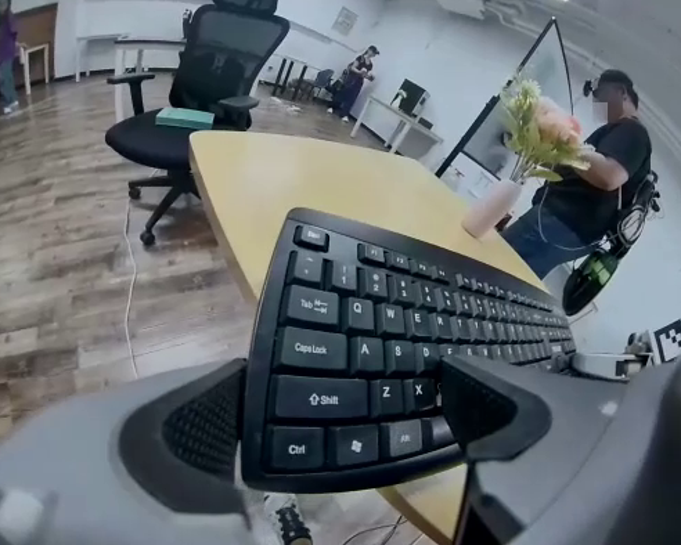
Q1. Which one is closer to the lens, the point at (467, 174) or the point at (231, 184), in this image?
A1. I'd say the point at (231, 184).

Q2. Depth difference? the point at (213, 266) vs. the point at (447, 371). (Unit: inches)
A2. Looks like 32.9 inches.

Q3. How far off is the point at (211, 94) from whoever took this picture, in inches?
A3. Somewhere near 30.1 inches.

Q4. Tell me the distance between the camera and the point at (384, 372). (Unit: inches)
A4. Its depth is about 3.4 inches.

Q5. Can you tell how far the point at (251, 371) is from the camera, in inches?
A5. 3.0 inches.

